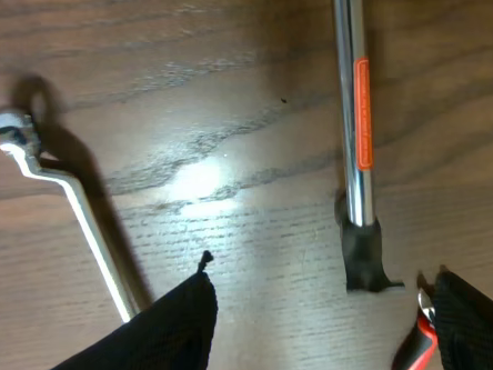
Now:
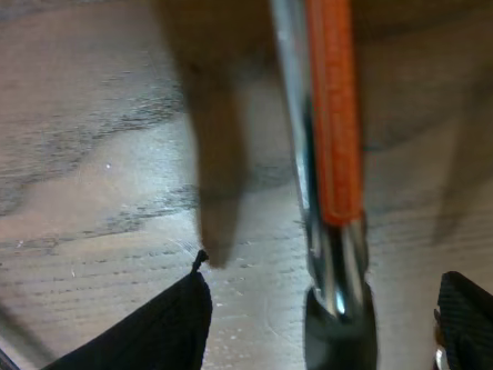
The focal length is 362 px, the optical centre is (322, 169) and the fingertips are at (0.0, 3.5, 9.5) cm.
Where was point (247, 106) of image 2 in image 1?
[308, 121]
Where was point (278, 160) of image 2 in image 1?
[322, 152]
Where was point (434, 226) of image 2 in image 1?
[413, 196]
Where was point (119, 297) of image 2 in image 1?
[209, 247]
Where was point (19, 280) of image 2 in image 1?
[150, 233]
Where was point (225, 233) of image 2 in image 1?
[285, 201]
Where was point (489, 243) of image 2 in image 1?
[447, 210]
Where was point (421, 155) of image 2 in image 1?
[403, 150]
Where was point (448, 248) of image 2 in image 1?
[422, 213]
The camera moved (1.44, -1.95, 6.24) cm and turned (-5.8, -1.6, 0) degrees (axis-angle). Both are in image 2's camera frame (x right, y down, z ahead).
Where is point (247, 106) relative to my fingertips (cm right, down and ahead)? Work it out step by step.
Same point in image 1: (308, 121)
Lens distortion: small
Corrected for the turn = (308, 121) rotated by (5.8, 1.6, 0) degrees = (318, 83)
Shift in x = 318 - 247 = 71 px
Pixels from centre = 318 - 322 = -4 px
Depth = (focal length × move right - pixels from centre × move ahead) / shift = (362 × 1.44 - (-4) × 6.24) / 71 = (521.28 - (-24.96)) / 71 = 546.24 / 71 = 7.7 cm
Right of the camera = (x - centre x) × depth / focal length = (247 - 322) × 7.7 / 362 = -1.6 cm
Down from the camera = (y - centre y) × depth / focal length = (106 - 169) × 7.7 / 362 = -1.3 cm
Offset = (right, down, depth) - fingertips = (-1.6, -1.3, 7.7) - (0.0, 3.5, 9.5) = (-1.6, -4.8, -1.8) cm
Between the fingers? no
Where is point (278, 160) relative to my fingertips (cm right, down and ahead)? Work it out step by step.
Same point in image 1: (322, 152)
Lens distortion: small
Corrected for the turn = (322, 152) rotated by (5.8, 1.6, 0) degrees = (332, 115)
Shift in x = 332 - 278 = 54 px
Pixels from centre = 332 - 322 = 10 px
Depth = (focal length × move right - pixels from centre × move ahead) / shift = (362 × 1.44 - 10 × 6.24) / 54 = (521.28 - 62.4) / 54 = 458.88 / 54 = 8.5 cm
Right of the camera = (x - centre x) × depth / focal length = (278 - 322) × 8.5 / 362 = -1.0 cm
Down from the camera = (y - centre y) × depth / focal length = (160 - 169) × 8.5 / 362 = -0.2 cm
Offset = (right, down, depth) - fingertips = (-1.0, -0.2, 8.5) - (0.0, 3.5, 9.5) = (-1.0, -3.7, -1.0) cm
Between the fingers? no
